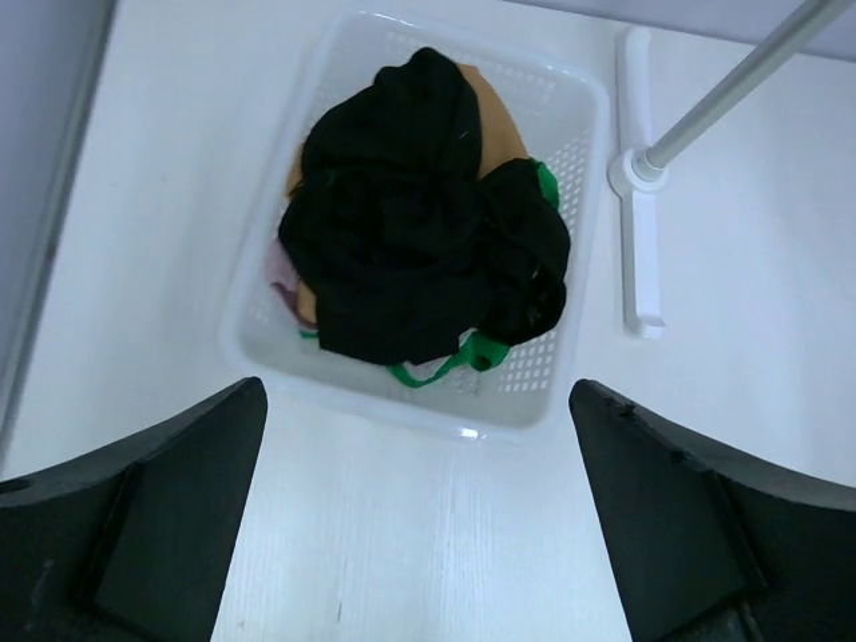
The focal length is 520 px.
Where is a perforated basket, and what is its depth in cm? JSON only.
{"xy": [557, 106], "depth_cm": 49.3}
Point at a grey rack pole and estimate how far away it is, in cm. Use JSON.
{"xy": [649, 161], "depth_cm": 53.6}
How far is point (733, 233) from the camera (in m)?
0.59
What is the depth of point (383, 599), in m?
0.44
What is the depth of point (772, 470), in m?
0.09
